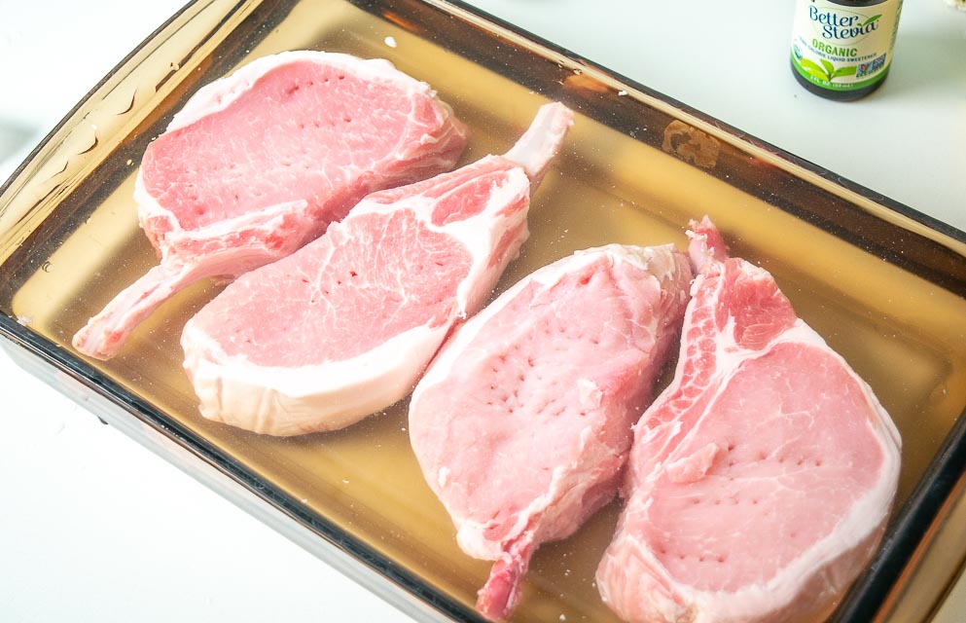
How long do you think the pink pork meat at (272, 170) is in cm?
16.0
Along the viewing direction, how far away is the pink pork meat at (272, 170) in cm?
60.9
